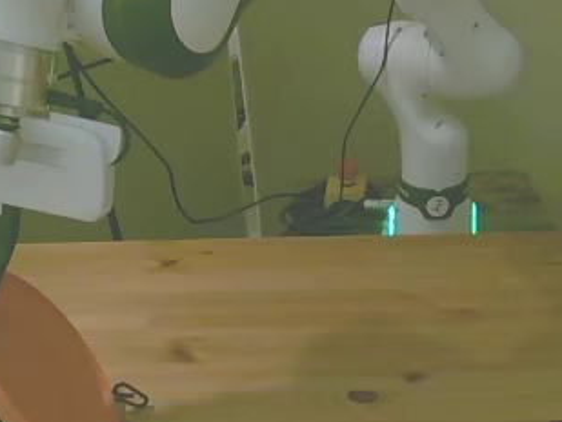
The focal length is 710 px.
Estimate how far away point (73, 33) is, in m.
0.574
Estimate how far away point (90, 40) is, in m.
0.574
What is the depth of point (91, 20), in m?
0.549
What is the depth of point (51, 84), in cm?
55.7
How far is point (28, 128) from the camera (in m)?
0.552
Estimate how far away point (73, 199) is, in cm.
56.9
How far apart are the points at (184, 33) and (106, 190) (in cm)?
13.9
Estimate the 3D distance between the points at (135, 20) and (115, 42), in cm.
3.8
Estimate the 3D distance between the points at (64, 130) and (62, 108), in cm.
2.2
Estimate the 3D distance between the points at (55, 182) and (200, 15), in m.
0.175
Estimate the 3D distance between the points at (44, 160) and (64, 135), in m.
0.027
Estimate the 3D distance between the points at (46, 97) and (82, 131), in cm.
3.9
